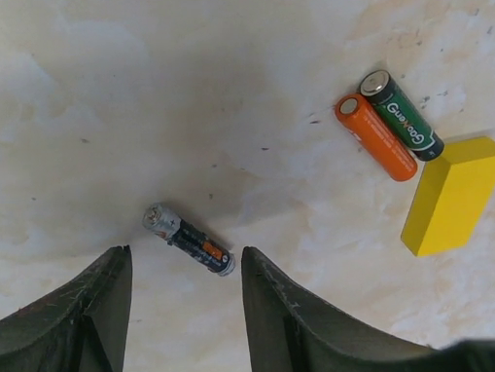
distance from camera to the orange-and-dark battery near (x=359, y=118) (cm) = 13.2
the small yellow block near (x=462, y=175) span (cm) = 5.4
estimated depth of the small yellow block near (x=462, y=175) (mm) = 156
